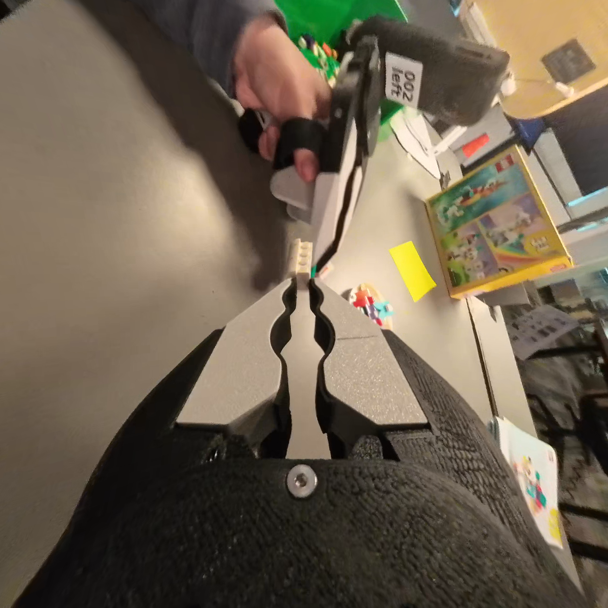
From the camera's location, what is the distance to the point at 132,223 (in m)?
0.157

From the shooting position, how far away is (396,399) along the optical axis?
0.070m

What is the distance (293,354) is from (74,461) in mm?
130

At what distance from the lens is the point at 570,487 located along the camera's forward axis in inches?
92.97

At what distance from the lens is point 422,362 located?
0.082 metres

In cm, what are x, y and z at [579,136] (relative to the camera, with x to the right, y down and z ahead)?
(149.8, -90.9, 138.8)

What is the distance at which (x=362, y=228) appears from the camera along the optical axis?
12.55 inches

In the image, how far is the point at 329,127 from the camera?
0.546 feet

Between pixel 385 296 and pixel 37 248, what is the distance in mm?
290

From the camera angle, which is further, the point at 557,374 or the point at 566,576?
the point at 557,374

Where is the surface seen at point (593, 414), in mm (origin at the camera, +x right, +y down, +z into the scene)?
(2202, 843, 1937)

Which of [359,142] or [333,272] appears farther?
[333,272]

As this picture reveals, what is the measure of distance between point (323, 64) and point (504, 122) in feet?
7.191

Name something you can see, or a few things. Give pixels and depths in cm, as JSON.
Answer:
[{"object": "yellow toy box", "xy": [493, 230], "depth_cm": 37.9}, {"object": "white studded brick", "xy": [303, 260], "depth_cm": 15.9}]

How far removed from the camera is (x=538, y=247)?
13.16 inches

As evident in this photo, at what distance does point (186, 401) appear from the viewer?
7.0 centimetres

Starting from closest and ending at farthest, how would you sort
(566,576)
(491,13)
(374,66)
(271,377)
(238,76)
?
1. (566,576)
2. (271,377)
3. (374,66)
4. (238,76)
5. (491,13)

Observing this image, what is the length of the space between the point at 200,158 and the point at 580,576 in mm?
3612
